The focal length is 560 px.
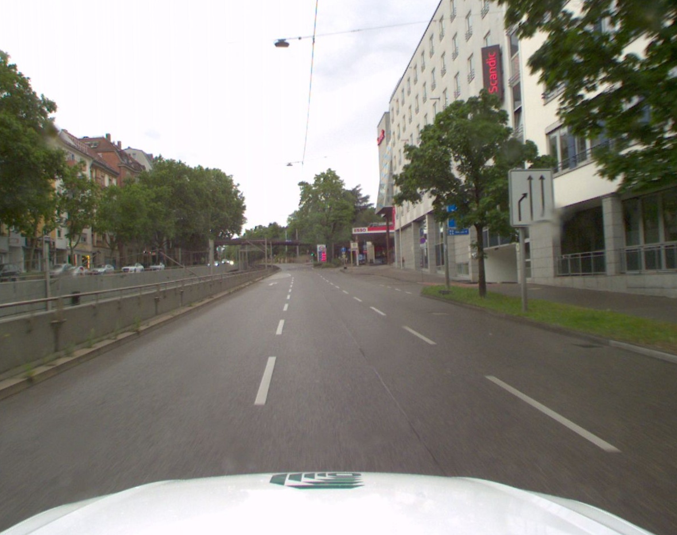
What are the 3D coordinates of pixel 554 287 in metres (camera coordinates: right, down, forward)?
(8.89, 0.82, 23.70)

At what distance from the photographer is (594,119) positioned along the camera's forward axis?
11076 millimetres

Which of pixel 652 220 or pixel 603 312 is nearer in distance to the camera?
pixel 603 312

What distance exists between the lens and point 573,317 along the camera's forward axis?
13.2m

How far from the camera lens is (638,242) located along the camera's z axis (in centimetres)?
2340

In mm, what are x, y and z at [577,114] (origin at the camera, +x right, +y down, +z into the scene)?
(4480, -2845, 10740)

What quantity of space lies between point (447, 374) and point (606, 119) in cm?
716

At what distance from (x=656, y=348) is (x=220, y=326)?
873 cm

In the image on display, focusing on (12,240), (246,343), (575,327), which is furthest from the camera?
(12,240)

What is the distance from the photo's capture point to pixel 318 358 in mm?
8753

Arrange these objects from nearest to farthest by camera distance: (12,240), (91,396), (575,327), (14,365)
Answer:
1. (91,396)
2. (14,365)
3. (575,327)
4. (12,240)

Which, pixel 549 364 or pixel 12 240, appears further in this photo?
pixel 12 240

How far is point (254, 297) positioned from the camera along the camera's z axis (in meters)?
24.2

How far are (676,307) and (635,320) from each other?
3047 millimetres

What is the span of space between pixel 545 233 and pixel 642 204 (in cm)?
470

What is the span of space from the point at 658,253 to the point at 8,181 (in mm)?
46413

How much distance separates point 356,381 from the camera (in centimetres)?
703

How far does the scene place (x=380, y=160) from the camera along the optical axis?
7626 centimetres

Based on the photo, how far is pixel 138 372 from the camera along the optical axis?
7532 millimetres

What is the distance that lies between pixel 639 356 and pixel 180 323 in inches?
392

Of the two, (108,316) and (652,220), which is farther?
(652,220)

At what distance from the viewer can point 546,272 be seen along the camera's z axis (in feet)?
89.3

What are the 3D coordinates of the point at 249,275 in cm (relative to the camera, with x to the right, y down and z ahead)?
(-744, 64, 4529)
